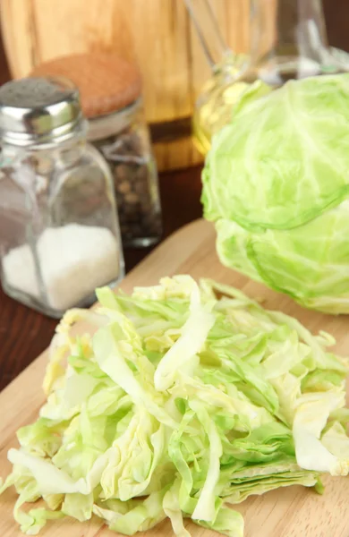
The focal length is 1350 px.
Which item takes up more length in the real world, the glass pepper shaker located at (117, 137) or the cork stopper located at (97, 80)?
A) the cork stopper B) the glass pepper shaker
B
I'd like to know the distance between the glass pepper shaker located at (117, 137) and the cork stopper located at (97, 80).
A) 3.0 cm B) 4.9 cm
A
